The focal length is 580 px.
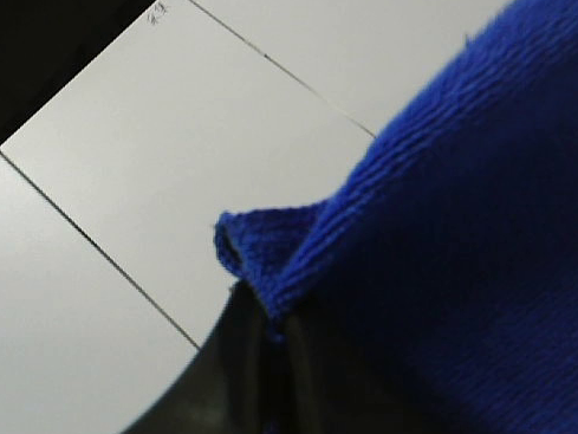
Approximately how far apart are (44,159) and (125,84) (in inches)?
6.58

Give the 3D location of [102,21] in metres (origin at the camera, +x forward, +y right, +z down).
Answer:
(2.381, -0.785, -0.819)

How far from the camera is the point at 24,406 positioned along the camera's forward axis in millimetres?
777

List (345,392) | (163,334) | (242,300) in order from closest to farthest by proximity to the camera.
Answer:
(345,392), (242,300), (163,334)

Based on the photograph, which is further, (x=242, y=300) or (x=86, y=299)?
(x=86, y=299)

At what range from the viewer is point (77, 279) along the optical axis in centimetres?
81.2

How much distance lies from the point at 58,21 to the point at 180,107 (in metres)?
1.853

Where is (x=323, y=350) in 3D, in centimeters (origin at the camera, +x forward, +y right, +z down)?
(9.0, 0.5, 2.0)

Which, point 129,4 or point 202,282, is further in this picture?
point 129,4

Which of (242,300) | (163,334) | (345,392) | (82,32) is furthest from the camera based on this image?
(82,32)

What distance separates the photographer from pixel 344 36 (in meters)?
0.877

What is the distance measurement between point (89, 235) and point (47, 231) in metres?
0.061

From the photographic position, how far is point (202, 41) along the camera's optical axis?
901 millimetres

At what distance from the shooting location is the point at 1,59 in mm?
2371

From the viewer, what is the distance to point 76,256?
0.821 meters

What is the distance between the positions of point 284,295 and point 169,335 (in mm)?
707

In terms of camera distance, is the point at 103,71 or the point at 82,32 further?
the point at 82,32

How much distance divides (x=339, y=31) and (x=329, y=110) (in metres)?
0.135

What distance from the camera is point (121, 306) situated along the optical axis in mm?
797

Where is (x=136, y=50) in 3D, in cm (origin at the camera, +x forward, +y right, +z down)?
(91.0, -24.4, -26.6)

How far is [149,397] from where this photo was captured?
764 millimetres

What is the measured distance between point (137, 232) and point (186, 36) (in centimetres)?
32.4

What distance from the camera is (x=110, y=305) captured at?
79.9 centimetres
